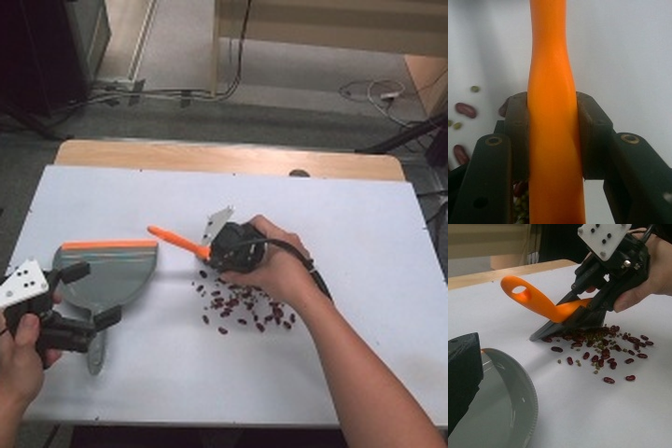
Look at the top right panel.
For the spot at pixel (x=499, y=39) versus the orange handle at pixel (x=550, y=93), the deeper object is the spot at pixel (x=499, y=39).
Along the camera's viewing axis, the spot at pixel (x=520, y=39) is 15.1 centimeters out.
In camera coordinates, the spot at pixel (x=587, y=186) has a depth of 15.0 centimeters.
